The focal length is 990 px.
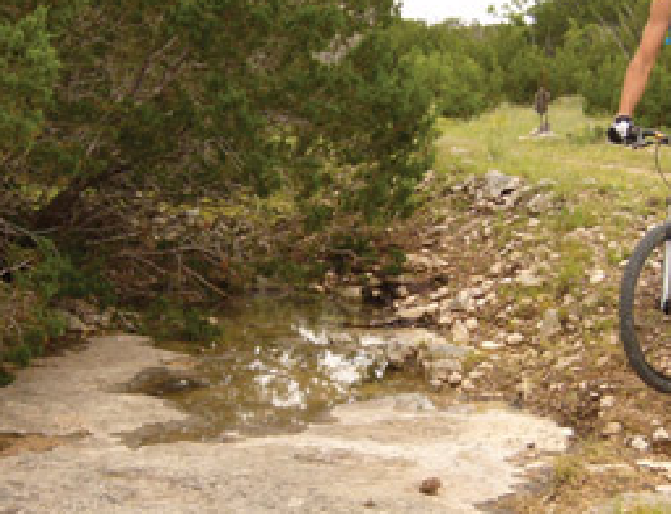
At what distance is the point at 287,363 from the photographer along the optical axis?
7.02 metres

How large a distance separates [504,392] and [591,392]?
0.65 m

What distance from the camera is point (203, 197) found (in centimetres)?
818

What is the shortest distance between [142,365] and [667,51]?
525 inches

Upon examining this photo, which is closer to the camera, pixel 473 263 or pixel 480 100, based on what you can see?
pixel 473 263

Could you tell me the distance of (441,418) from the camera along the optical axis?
5723mm

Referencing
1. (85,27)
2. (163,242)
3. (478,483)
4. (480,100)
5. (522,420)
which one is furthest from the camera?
(480,100)

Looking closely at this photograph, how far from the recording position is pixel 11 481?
4569 mm

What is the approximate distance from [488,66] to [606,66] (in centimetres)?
506

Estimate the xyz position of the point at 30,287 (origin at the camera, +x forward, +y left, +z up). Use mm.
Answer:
(6564, 1988, -215)

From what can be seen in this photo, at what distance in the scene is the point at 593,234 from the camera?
8.51 m

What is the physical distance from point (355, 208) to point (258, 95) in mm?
1391

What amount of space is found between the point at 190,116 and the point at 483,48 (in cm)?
1755

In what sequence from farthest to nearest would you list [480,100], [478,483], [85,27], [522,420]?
[480,100] > [85,27] > [522,420] > [478,483]

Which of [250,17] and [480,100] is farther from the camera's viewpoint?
[480,100]

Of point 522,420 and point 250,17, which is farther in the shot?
point 250,17

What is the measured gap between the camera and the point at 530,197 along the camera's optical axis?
33.1 ft

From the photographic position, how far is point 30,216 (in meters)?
7.58

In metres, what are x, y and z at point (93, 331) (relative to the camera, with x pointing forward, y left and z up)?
(7.68, 1.86, -0.59)

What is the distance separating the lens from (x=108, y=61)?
278 inches

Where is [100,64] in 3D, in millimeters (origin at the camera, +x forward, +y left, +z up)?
(7070, 1597, 1289)

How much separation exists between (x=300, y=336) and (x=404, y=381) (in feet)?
4.76

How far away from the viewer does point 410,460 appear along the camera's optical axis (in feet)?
16.3
